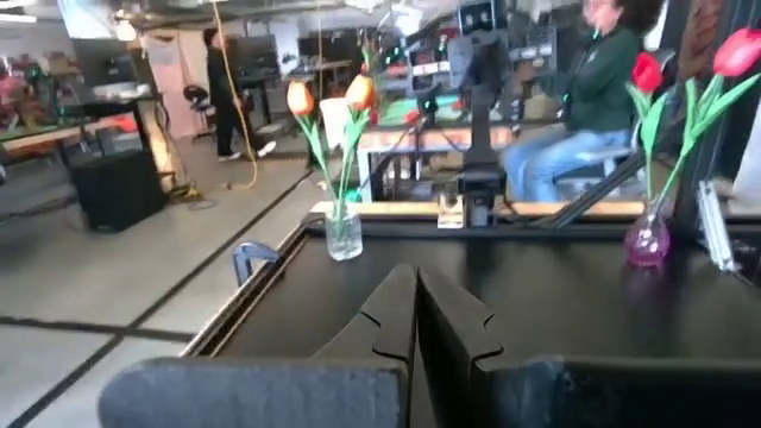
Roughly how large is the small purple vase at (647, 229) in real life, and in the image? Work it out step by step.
Actual size: about 10.0 cm
Opposite edges: (647, 205), (647, 266)
Size in the image = 266 - 205 = 61 px
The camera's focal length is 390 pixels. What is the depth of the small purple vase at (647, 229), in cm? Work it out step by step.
Depth = focal length * actual size / size in the image = 390 * 10.0 / 61 = 63.9 cm
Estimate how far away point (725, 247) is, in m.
0.609
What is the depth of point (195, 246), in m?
2.897
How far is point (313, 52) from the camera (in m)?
4.807
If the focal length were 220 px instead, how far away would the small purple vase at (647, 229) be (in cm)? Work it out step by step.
Depth = focal length * actual size / size in the image = 220 * 10.0 / 61 = 36.1 cm
